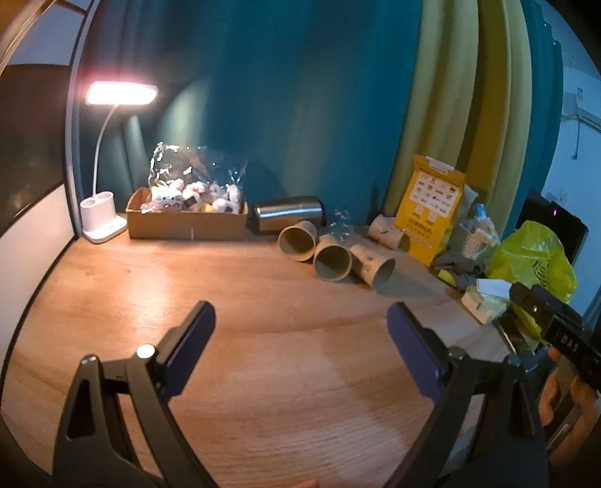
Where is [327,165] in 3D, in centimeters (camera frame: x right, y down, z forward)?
(7.6, -20.2, 56.2)

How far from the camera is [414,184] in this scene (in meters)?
0.54

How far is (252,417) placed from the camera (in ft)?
0.61

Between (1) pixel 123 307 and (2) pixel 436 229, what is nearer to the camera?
(1) pixel 123 307

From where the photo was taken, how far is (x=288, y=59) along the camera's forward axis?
15.21 inches

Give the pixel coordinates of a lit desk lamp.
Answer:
(121, 93)

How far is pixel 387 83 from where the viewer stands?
46.5cm

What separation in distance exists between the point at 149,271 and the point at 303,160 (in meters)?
0.43

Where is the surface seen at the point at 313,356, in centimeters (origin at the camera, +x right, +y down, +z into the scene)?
(2.0, 14.3, 27.4)

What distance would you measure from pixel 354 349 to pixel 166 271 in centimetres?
32.0

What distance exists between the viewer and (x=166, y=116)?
370 mm

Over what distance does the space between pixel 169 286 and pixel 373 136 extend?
588 millimetres

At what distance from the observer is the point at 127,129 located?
1.091 ft

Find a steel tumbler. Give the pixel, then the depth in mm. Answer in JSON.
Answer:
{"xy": [289, 215], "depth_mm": 507}

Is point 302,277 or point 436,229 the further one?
point 436,229

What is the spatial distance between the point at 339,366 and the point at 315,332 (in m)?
0.06

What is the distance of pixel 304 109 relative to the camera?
46.9 centimetres

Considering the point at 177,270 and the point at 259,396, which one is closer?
the point at 259,396

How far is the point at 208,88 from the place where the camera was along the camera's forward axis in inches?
14.66
